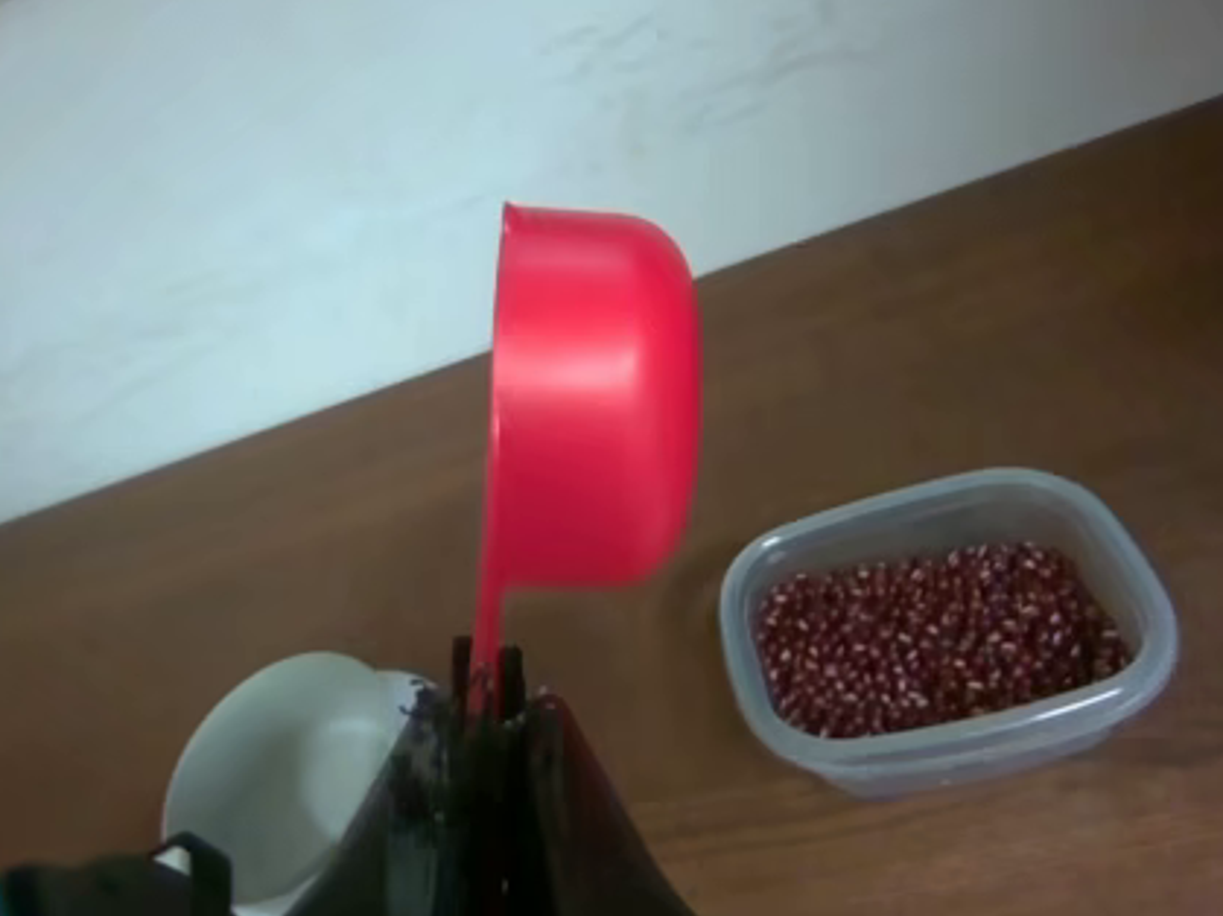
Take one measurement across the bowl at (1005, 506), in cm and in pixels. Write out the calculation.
True span ≈ 16.2 cm
Opposite edges: (736, 693), (1154, 574)
Span in pixels = √((1154 − 736)² + (693 − 574)²) = 435 px
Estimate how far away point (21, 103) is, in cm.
61.7
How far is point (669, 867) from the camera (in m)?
0.416
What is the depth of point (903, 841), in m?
0.387
